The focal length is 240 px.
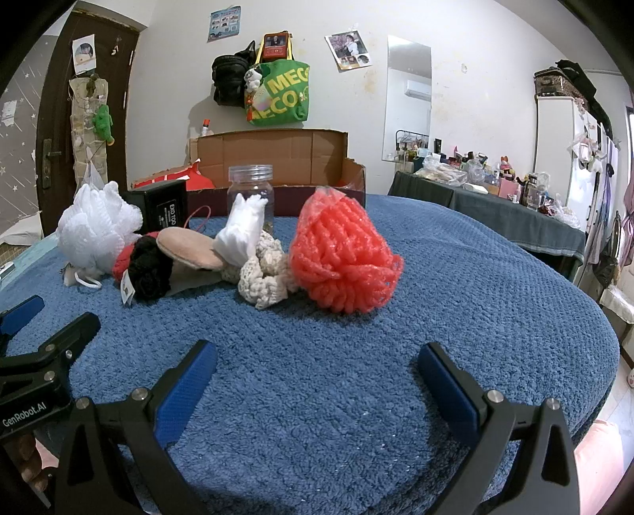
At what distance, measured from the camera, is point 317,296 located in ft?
0.423

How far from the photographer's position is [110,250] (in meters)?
0.144

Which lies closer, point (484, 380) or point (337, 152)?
point (484, 380)

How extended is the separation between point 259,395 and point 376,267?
8.0cm

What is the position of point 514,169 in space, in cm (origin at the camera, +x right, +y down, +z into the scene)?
(146.6, -78.2, 123.0)

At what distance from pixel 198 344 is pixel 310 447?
62 mm

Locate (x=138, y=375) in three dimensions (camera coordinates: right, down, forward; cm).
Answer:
(-8.4, 4.7, 8.4)

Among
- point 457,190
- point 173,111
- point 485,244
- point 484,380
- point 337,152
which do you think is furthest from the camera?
point 173,111

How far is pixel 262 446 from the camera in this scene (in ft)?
0.222

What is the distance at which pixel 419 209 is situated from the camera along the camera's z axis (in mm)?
433

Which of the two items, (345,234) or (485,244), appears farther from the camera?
(485,244)

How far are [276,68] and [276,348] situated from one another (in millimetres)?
1359

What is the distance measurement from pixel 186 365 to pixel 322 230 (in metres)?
0.091

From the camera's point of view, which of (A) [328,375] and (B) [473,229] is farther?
(B) [473,229]

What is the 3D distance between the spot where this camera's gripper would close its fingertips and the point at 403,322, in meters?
0.051

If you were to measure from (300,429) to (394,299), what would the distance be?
0.106 meters

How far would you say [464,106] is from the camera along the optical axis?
1083mm

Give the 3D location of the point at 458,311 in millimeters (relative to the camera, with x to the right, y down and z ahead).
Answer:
(96, 25, 143)

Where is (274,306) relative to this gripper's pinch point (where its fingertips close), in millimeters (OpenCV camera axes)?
(-27, -17, 13)

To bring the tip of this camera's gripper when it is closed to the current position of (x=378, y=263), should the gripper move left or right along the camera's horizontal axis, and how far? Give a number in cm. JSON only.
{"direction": "right", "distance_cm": 2.9}

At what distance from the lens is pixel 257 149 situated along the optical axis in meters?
0.494

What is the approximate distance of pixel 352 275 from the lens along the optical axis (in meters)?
0.118

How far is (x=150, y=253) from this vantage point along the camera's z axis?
0.130m

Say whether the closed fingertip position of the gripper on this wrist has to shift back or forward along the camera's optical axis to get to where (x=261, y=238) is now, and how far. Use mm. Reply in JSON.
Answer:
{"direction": "forward", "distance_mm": 58}

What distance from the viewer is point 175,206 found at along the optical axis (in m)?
0.226

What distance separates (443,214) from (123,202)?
48.5 cm

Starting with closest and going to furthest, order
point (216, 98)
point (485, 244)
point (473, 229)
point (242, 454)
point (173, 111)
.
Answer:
point (242, 454), point (485, 244), point (473, 229), point (216, 98), point (173, 111)
